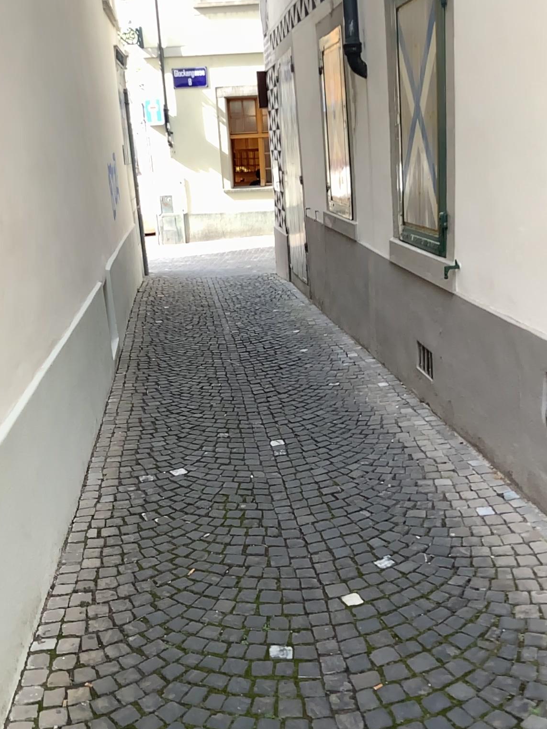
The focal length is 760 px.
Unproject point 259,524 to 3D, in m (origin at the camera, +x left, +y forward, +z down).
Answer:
(0.07, 3.50, 0.74)

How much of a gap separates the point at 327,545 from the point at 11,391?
1453 millimetres

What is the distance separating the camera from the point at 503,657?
7.87ft

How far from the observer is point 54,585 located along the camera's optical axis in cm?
294

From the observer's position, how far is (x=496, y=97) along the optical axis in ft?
11.1

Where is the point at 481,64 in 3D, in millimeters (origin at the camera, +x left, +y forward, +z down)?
(-954, 3502, -1372)

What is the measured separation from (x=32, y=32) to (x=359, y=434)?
275cm

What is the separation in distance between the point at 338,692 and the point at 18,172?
235cm

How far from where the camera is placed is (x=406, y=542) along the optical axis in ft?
10.5

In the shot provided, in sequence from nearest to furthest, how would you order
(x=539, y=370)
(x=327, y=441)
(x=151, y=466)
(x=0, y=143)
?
1. (x=0, y=143)
2. (x=539, y=370)
3. (x=151, y=466)
4. (x=327, y=441)

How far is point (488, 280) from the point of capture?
3683mm

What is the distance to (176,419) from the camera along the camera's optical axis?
4.87m

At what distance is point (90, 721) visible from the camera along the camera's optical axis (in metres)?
2.22

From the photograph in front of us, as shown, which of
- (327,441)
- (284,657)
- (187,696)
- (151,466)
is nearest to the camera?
(187,696)

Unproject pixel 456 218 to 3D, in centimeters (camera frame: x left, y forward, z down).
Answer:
(-98, 406, -77)

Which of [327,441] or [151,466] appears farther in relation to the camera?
[327,441]

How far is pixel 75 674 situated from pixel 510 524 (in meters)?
1.87

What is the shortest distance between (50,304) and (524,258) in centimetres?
214

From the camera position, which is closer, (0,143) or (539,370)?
(0,143)

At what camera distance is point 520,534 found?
315 centimetres

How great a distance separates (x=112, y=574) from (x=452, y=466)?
1836mm

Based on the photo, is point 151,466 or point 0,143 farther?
point 151,466

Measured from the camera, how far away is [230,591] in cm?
292
